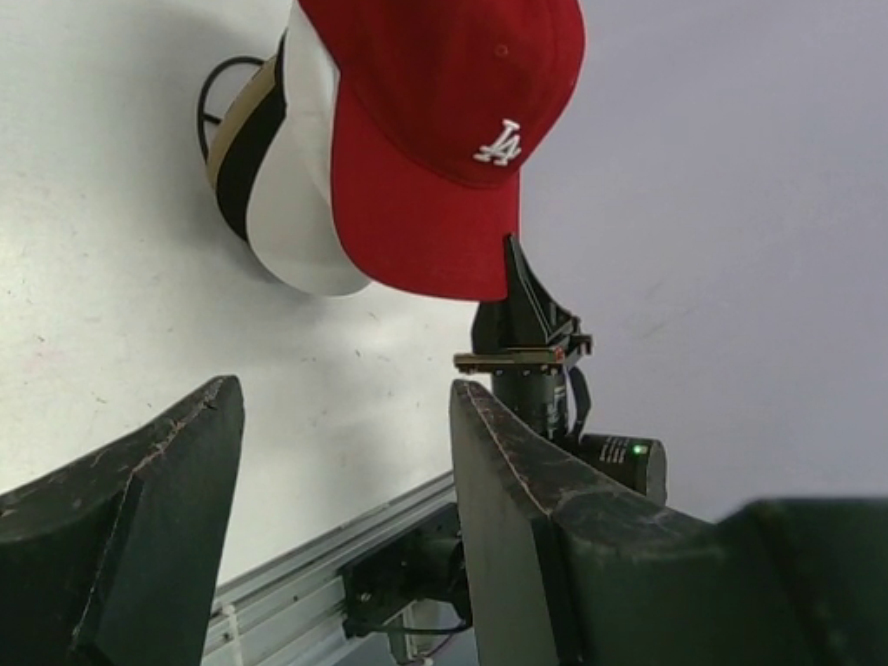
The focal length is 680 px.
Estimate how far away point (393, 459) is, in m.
0.697
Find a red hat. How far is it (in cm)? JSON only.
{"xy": [445, 16], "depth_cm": 37.7}
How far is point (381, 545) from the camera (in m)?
0.664
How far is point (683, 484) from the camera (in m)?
0.797
